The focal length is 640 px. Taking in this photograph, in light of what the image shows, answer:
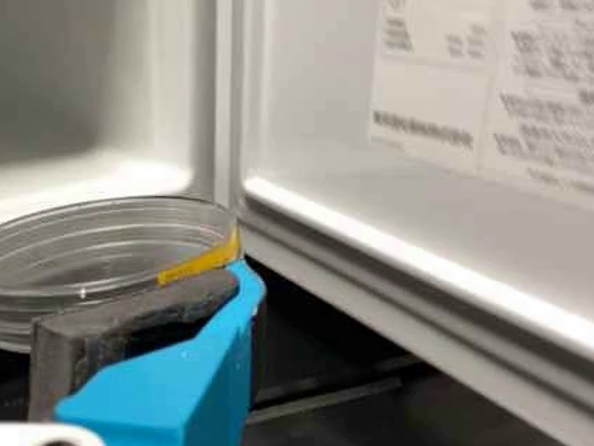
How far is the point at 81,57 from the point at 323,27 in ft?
0.695

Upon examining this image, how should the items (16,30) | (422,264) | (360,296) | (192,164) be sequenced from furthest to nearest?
(16,30) → (192,164) → (360,296) → (422,264)

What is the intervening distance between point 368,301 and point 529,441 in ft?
0.293

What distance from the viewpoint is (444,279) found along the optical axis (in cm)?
24.2

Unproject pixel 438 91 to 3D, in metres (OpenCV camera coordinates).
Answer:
(0.052, -0.048, 0.238)

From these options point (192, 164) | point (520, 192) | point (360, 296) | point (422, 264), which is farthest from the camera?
point (192, 164)

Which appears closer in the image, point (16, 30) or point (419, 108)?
point (419, 108)

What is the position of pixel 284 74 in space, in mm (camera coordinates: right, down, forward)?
(-6, -72, 311)

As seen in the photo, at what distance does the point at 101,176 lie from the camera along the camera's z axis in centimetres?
38.3

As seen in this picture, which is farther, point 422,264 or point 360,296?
point 360,296

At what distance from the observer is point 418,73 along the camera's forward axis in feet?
0.800

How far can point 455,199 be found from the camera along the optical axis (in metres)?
0.241

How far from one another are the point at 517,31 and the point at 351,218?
11.1 centimetres

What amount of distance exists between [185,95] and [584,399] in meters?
0.251

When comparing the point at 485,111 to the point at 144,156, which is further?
the point at 144,156

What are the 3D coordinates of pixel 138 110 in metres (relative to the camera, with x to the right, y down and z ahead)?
(-0.098, -0.070, 0.391)

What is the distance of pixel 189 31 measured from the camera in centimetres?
34.6

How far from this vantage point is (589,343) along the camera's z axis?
20.2 centimetres

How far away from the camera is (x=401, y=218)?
26.5 cm

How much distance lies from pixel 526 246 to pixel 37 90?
386mm

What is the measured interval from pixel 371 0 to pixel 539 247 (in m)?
0.116

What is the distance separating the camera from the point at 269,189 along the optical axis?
33.3cm

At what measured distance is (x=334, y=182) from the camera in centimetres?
29.5
